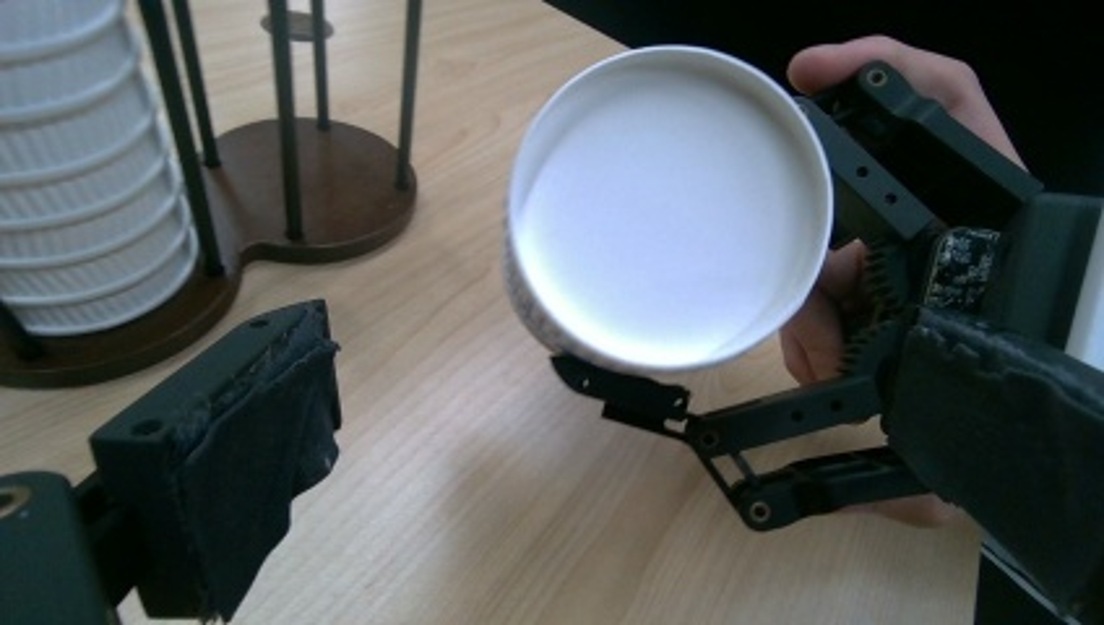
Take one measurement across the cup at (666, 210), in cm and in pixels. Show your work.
True span ≈ 5.9 cm
Edges: (509, 201), (831, 220)
Span in the image = sqrt((831 - 509)^2 + (220 - 201)^2) = 323 px
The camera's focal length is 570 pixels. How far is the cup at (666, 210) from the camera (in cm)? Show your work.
Depth = focal length * true span / span in the image = 570 * 5.9 / 323 = 10.4 cm
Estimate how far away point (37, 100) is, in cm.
14.8
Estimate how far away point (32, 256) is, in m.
0.175
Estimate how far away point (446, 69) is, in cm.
42.1
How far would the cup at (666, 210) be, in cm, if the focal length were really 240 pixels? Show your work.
Depth = focal length * true span / span in the image = 240 * 5.9 / 323 = 4.4 cm
